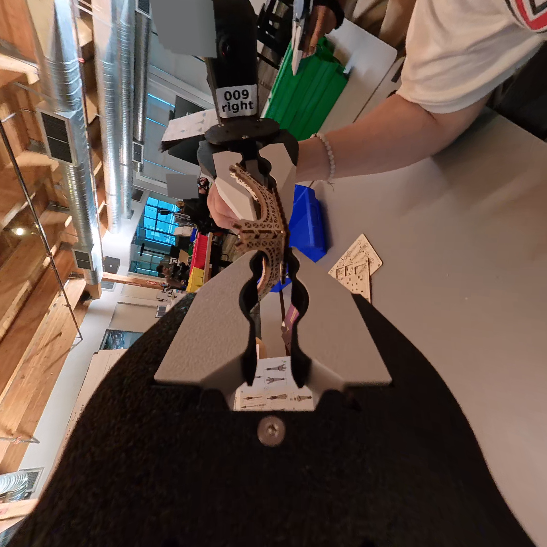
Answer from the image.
[request] If I drew a straight line from the point at (395, 379) to the point at (82, 160), how long would it be?
(A) 359.7 inches
(B) 186.2 inches
[reply] B
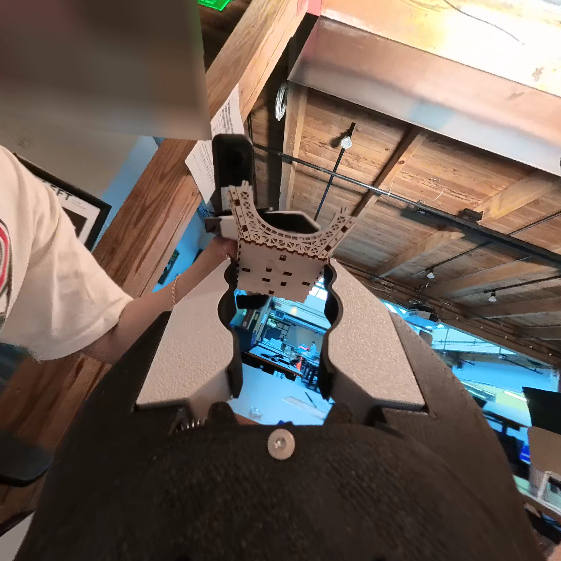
[request] If I drew a straight line from the point at (267, 108) to the point at (129, 497), how long would it be?
(A) 296.9 inches
(B) 61.8 inches
(C) 650.6 inches
(D) 135.5 inches
[reply] D
